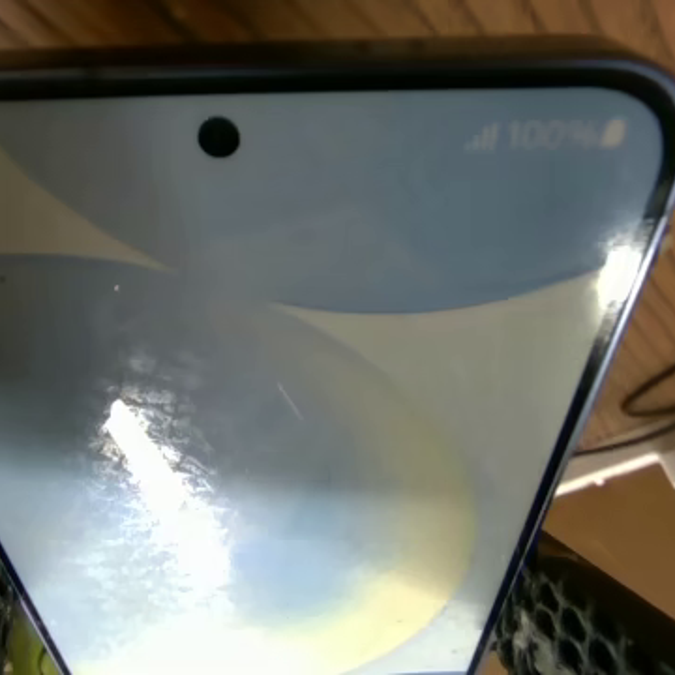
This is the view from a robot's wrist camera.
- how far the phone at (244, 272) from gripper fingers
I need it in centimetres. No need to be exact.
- 5 cm
